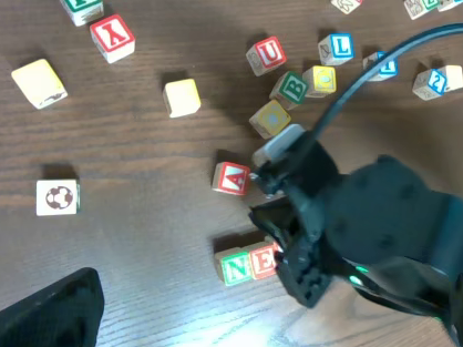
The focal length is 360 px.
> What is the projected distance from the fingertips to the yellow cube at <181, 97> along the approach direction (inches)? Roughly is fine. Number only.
11
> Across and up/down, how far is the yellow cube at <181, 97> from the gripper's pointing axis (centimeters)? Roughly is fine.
left: 9; down: 3
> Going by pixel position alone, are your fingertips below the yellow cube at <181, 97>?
yes
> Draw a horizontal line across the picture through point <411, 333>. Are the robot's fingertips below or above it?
above
